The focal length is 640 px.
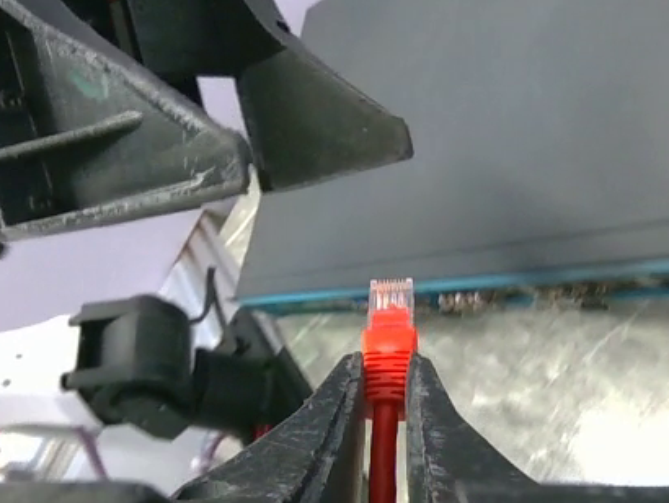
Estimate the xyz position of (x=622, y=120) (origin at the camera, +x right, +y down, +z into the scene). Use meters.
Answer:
(0.137, -0.063, 0.295)

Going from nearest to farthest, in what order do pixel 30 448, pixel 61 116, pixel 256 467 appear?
pixel 256 467
pixel 61 116
pixel 30 448

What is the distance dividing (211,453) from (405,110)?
1.113 feet

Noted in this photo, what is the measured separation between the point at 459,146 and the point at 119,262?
1.615ft

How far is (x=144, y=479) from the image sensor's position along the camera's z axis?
0.646 m

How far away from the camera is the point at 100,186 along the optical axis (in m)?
0.192

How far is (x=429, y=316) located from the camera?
41.7 centimetres

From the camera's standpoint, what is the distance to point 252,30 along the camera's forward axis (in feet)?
0.846

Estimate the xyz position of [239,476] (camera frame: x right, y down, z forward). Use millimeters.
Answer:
(-12, 28, 81)

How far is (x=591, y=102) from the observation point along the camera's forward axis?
0.314 m

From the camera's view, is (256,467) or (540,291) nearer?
(256,467)

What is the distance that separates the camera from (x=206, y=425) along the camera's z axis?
0.481m

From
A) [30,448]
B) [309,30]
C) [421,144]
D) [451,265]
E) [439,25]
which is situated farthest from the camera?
[30,448]

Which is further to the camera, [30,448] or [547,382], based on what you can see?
[30,448]

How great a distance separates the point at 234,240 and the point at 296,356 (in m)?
0.200

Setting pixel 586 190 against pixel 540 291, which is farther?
pixel 540 291

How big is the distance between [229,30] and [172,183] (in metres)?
0.114

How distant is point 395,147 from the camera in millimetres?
228

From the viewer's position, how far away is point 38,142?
7.65 inches

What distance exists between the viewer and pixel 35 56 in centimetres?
19.6

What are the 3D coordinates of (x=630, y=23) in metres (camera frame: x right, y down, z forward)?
(0.148, -0.114, 0.311)

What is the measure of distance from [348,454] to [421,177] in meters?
0.312

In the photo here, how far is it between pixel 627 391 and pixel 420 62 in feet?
0.865
